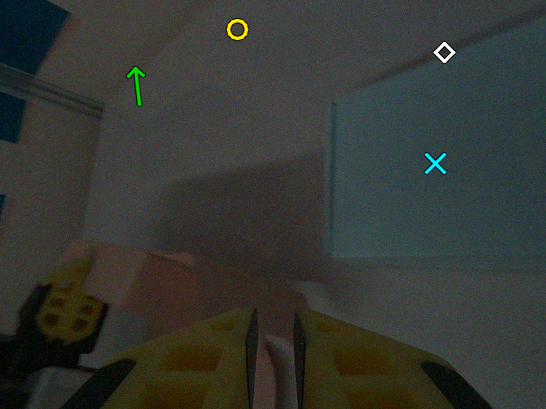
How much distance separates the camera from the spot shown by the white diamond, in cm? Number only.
21.2
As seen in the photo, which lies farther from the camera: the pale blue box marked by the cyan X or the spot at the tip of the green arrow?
spot at the tip of the green arrow
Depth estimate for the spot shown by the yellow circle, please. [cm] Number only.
40.0
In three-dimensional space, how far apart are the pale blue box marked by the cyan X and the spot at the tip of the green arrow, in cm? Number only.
63.5
